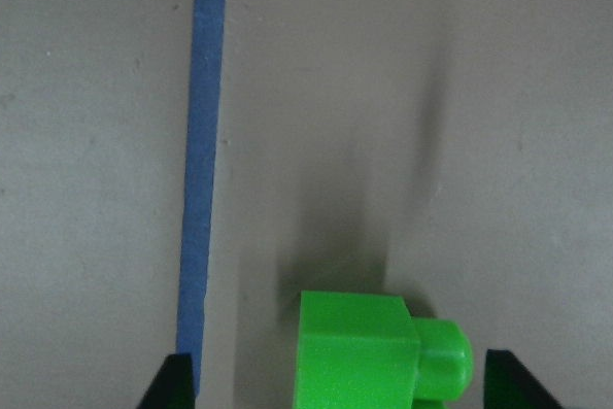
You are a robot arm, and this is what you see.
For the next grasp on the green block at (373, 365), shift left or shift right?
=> That's right.
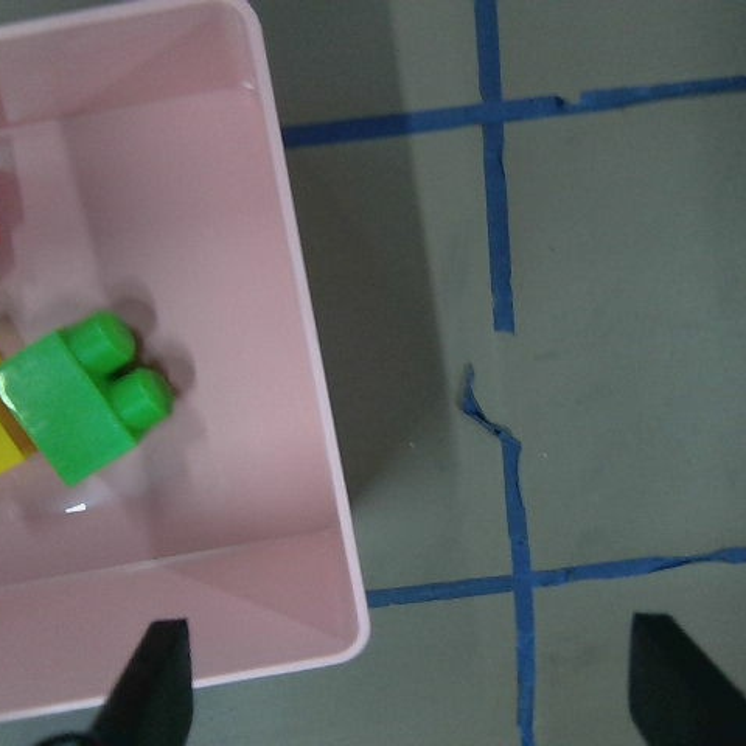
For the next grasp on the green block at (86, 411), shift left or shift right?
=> That's left.
